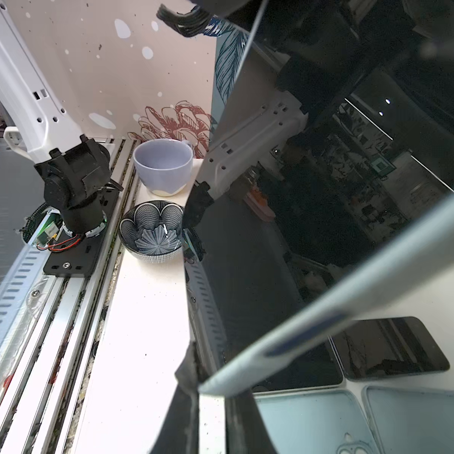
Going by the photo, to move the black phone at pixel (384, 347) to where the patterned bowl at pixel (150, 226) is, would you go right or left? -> left
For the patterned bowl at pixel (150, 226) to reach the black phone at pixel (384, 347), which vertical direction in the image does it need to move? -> down
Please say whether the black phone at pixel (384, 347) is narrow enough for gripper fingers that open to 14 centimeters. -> yep
